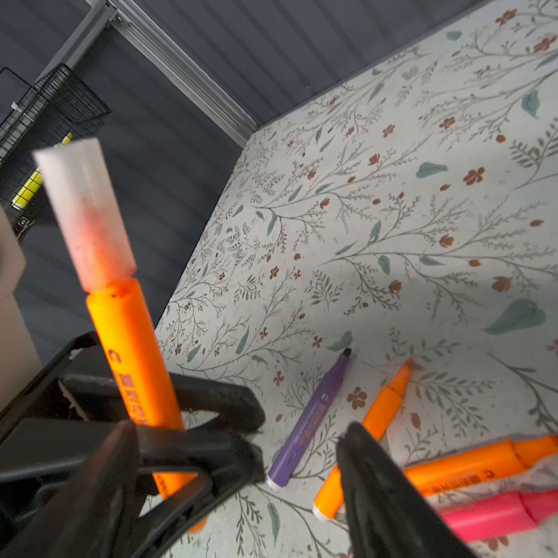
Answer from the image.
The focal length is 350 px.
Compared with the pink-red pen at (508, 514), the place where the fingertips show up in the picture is higher.
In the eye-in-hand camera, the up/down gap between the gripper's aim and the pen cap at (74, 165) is 0.066 m up.
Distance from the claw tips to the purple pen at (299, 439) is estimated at 0.217 m.
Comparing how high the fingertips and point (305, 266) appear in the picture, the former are lower.
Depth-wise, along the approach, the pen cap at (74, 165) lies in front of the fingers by 0.021 m.
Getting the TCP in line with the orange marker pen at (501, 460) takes 0.140 m right and 0.089 m down.
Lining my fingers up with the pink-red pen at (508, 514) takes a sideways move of 0.134 m right.
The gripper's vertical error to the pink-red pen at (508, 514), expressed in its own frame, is 0.099 m down.
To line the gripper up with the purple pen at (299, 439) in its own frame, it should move 0.052 m right and 0.172 m down.
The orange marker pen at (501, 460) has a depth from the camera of 0.181 m.
